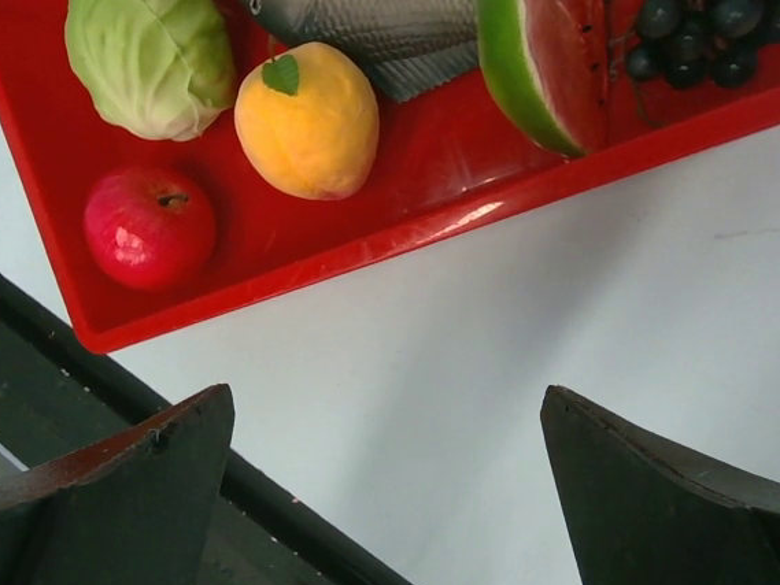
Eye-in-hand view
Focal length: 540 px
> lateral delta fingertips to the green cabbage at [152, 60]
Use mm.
Just about 128 millimetres left.
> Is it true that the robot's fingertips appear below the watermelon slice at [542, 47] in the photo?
Yes.
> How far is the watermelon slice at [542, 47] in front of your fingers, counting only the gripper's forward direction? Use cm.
17.6 centimetres or so.
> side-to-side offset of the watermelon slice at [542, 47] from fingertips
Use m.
Estimate: 0.071 metres right.
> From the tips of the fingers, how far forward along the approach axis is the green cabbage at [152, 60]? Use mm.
Something like 215 millimetres.
